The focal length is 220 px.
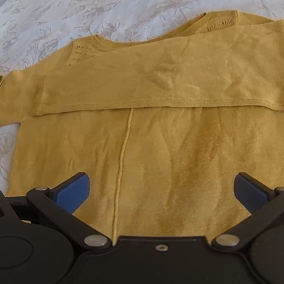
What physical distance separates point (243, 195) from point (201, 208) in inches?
3.56

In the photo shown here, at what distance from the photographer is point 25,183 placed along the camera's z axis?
0.29 meters

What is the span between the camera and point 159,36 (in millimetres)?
319

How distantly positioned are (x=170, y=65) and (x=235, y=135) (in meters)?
0.13

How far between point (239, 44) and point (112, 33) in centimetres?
22.4

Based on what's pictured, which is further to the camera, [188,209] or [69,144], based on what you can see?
[69,144]

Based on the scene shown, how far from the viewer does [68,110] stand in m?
0.32

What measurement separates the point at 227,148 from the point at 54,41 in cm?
40.8

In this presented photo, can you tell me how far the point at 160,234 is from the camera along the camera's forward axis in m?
0.20

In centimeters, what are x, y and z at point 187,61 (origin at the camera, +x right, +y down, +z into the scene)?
(5.8, -10.4, 27.3)

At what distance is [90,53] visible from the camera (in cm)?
35.8

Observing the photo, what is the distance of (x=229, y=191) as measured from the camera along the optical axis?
0.19 metres

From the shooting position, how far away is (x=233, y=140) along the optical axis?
8.28 inches

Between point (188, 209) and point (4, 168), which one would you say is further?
point (4, 168)

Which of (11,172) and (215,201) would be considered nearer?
(215,201)

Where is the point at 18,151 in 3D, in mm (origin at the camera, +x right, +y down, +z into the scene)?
(-202, 19, 324)

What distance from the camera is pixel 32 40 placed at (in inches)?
18.48
